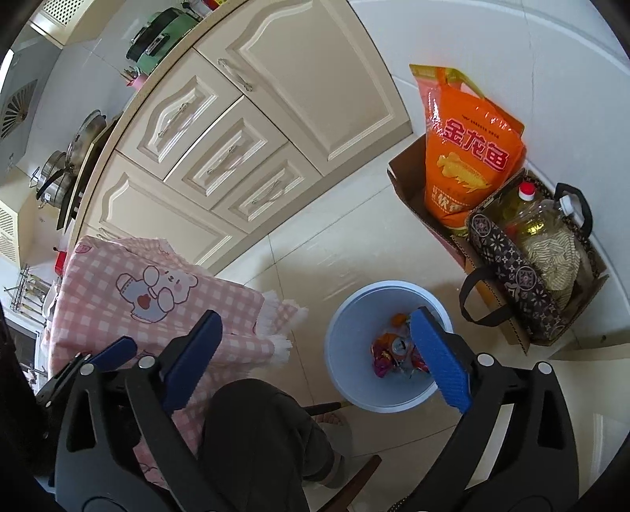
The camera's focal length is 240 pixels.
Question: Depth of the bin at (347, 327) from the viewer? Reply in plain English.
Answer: Looks like 0.488 metres.

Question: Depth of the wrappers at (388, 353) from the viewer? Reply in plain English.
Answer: Looks like 0.548 metres.

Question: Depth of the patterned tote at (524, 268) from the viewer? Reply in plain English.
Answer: Looks like 0.271 metres.

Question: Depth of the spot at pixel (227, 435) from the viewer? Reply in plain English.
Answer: Looks like 0.211 metres.

